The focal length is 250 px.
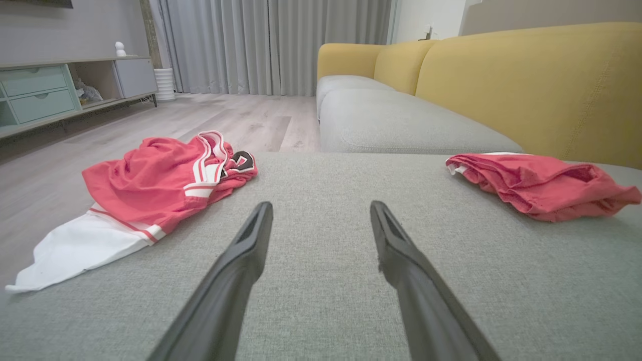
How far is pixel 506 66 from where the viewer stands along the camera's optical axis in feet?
2.735

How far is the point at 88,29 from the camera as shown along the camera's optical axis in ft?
6.722

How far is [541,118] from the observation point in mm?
691

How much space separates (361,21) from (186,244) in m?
3.858

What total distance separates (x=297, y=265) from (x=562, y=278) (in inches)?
9.44

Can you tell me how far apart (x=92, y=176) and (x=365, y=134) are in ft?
1.958

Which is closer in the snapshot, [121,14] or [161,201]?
[161,201]

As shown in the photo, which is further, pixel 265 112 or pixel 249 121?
pixel 265 112

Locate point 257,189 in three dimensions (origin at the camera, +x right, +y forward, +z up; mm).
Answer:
(-87, 333, 2)

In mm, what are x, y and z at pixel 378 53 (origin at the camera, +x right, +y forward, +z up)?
(606, 2538, 1446)

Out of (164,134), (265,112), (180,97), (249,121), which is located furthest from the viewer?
(180,97)

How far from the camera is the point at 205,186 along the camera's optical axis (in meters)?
0.280

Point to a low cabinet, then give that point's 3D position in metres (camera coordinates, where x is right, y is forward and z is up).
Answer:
(55,90), at (-1.738, 1.505, 0.663)

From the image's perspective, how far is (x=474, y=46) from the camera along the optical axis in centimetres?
104.6

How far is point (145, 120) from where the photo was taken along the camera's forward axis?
212.0 cm

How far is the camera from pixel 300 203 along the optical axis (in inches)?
11.90

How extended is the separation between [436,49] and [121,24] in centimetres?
305.7

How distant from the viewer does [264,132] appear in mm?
1900
